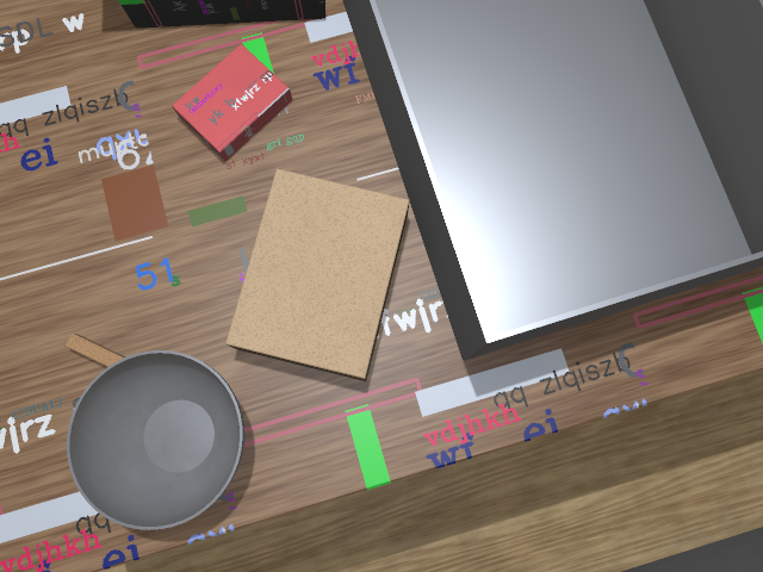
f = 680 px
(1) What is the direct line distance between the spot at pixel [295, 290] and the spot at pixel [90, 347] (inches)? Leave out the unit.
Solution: 7.4
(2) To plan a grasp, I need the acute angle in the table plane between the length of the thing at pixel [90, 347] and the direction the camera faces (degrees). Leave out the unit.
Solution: 65
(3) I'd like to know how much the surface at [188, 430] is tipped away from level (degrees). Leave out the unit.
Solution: 0
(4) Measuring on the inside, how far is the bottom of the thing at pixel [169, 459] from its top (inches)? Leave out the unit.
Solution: 2.5
